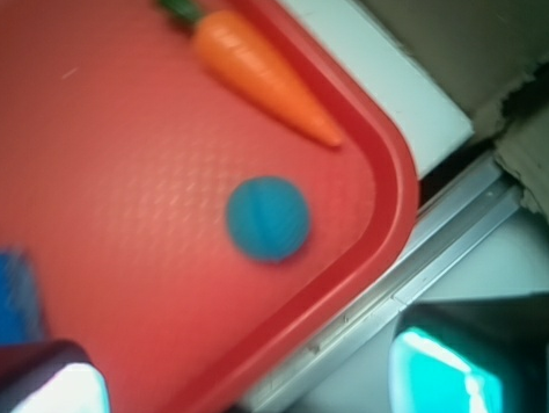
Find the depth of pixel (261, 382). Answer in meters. approximately 0.192 meters
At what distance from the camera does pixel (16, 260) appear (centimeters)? approximately 19.7 centimeters
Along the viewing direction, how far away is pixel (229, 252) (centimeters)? approximately 20.8 centimeters
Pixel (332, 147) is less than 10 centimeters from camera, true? no
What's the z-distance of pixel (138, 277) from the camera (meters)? approximately 0.205 meters
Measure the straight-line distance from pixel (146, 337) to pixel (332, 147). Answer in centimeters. approximately 14.6 centimeters
